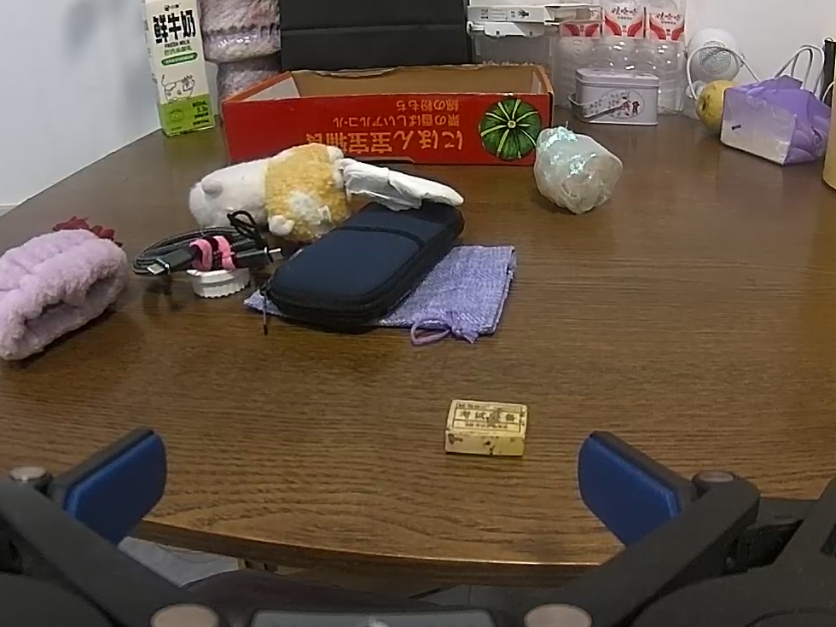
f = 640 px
**Which one would leave more free room on a small plate if set down on it, the crinkly iridescent wad or the small tan block near column 485, row 426?**
the small tan block

**Flicking between left and right images of a stereo camera here, which would appear to jump less: the small tan block near column 485, row 426 or the crinkly iridescent wad?**
the crinkly iridescent wad

**Photographed from the same distance, which would take up more pixels in the image, the small tan block near column 485, row 426 or the crinkly iridescent wad?**
the crinkly iridescent wad

**When rendering a z-buffer whose values increase with distance from the camera, which has the smaller value, the crinkly iridescent wad or the small tan block near column 485, row 426?**
the small tan block

